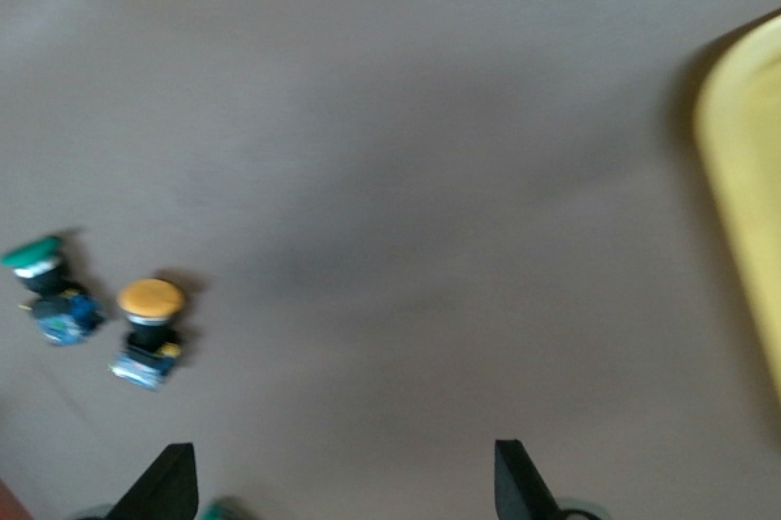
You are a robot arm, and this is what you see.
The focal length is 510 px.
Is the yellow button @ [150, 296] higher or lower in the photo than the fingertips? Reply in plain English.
In the photo, the yellow button @ [150, 296] appears higher than the fingertips.
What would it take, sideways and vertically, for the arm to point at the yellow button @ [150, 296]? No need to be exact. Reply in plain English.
Translate 6 inches to the left and 1 inch up.
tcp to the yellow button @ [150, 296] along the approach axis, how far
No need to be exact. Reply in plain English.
Approximately 7 inches.
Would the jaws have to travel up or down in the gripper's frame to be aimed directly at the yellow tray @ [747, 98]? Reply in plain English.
In gripper coordinates, pointing straight at the yellow tray @ [747, 98] requires the gripper to move up.
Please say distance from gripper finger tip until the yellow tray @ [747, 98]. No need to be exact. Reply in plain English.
9 inches in a straight line.
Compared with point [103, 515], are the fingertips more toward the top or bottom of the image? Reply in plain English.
The fingertips are nearer the top of the image than point [103, 515].
